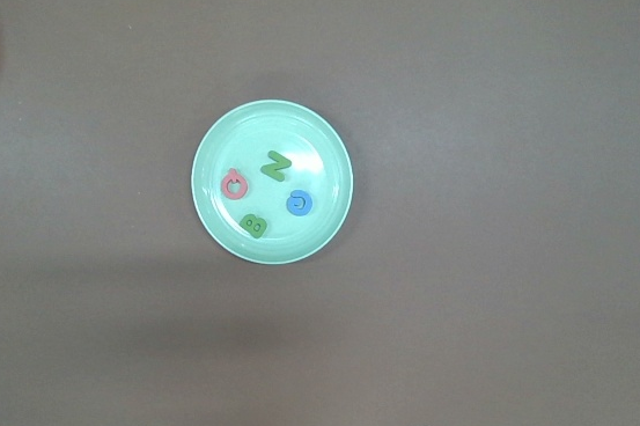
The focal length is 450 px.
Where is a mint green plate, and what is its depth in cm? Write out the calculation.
Location: (272, 174)
Edge pixels: (271, 101), (271, 263)
Size in the image = 263 - 101 = 162 px
Real size ≈ 19.8 cm
Distance = focal length × real size / size in the image = 450 × 19.8 / 162 = 55.0 cm
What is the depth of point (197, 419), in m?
0.631
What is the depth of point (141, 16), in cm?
54.1
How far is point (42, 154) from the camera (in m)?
0.574
